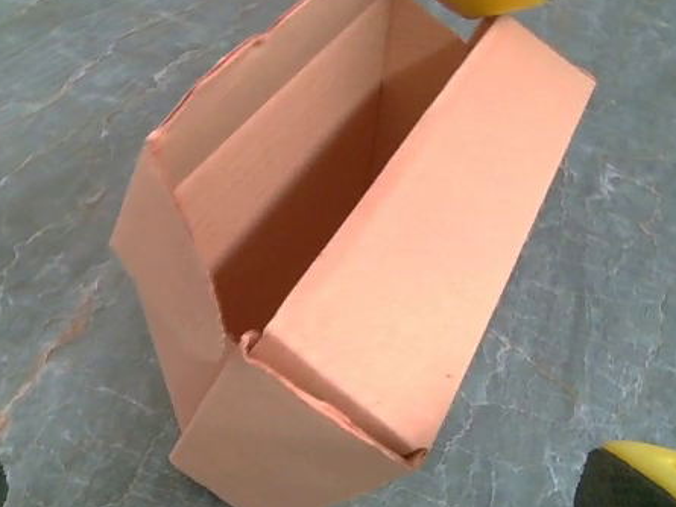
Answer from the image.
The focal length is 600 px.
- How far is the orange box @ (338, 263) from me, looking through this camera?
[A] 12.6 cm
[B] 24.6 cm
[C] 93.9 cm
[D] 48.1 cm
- [A] 12.6 cm
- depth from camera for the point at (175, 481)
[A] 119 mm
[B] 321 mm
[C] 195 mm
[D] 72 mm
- [C] 195 mm
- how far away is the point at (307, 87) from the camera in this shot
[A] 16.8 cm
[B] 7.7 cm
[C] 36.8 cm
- [A] 16.8 cm
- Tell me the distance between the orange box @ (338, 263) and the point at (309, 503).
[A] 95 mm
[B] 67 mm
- [B] 67 mm
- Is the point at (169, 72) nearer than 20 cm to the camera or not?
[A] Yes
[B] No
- [B] No
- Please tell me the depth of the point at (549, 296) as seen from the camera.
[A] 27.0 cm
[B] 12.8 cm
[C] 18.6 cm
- [A] 27.0 cm
